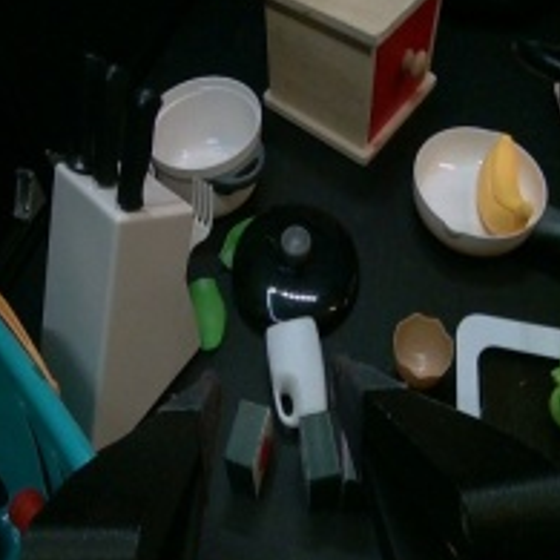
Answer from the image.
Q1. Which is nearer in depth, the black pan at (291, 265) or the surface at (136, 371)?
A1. surface at (136, 371)

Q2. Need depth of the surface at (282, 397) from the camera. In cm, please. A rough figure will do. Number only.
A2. 34

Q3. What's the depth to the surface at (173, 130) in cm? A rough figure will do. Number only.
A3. 49

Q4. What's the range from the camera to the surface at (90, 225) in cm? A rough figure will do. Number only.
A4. 27

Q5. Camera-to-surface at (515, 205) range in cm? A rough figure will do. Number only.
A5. 43

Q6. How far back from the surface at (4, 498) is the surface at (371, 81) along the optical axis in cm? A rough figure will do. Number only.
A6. 17

